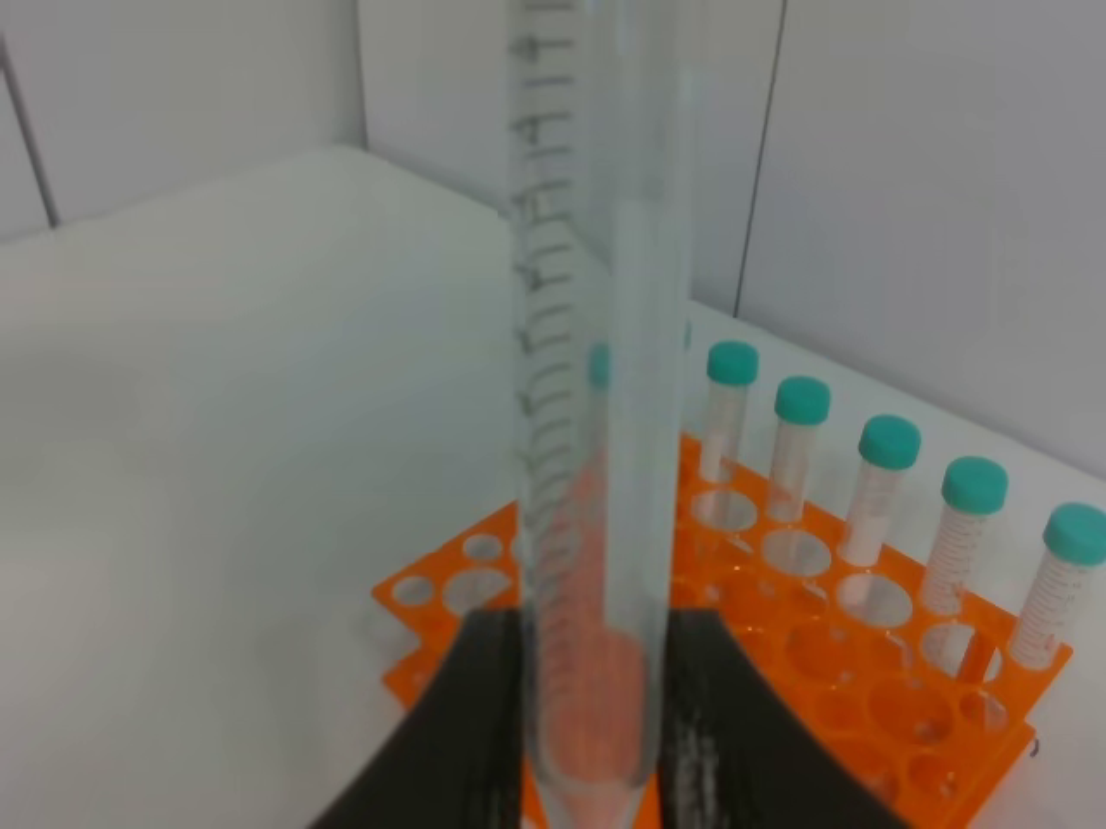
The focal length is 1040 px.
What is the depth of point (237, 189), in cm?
81.0
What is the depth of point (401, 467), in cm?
54.1
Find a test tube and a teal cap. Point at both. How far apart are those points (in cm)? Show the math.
Test tube: pixel (1077, 525), depth ≈ 34.0 cm
Teal cap: pixel (977, 484), depth ≈ 35.6 cm
Difference in the image plane ≈ 2.9 cm
Depth difference = 35.6 - 34.0 = 1.6 cm
Distance = sqrt(difference in the image plane^2 + depth difference^2) = sqrt(2.9^2 + 1.6^2) = 3.3 cm
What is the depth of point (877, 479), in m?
0.39
